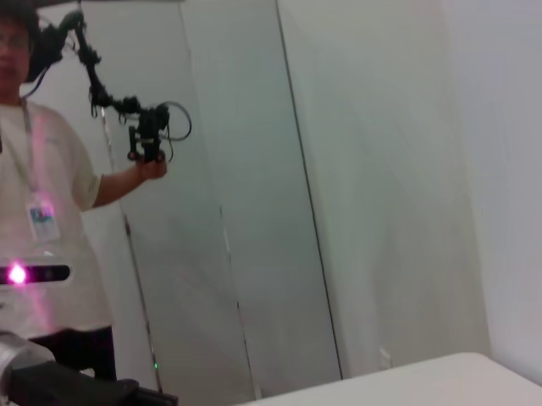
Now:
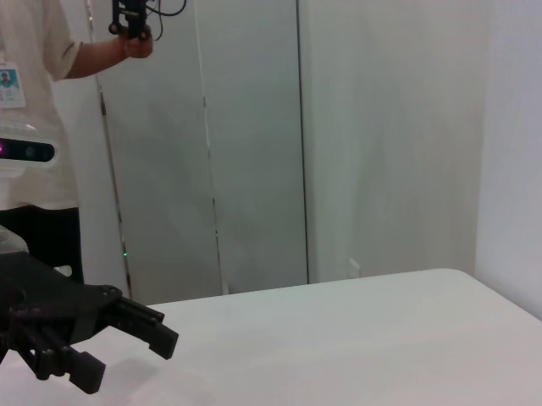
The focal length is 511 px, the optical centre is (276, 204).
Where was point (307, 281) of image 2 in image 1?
[340, 374]
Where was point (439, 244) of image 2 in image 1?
[459, 326]
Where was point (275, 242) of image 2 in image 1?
[302, 338]
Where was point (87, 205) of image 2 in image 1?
[119, 322]
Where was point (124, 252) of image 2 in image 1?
[154, 363]
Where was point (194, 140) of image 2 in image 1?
[214, 247]
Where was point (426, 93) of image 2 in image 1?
[422, 185]
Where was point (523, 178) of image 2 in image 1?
[515, 262]
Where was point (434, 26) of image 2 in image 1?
[419, 128]
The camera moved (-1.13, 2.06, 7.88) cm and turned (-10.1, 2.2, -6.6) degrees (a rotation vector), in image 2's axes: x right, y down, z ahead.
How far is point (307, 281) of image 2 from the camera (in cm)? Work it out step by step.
In image 1: (340, 374)
Lens distortion: small
Without the rotation = (340, 374) rotated by (10.1, -2.2, 6.6) degrees = (304, 283)
Shift in x = 304 - 307 = -3 px, too small to triangulate
Depth ≈ 193.2 cm
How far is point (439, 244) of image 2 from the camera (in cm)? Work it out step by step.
In image 1: (459, 326)
Lens distortion: small
Without the rotation = (459, 326) rotated by (10.1, -2.2, 6.6) degrees = (423, 251)
Shift in x = 423 - 439 = -16 px
Pixels from centre = 423 - 276 = 147 px
Depth = (focal length · move right - pixels from centre · move ahead) / shift = (511 · (-1.13) - 147 · 7.88) / (-16) = (-577.43 - 1158.36) / (-16) = -1735.79 / (-16) = 108.5 cm
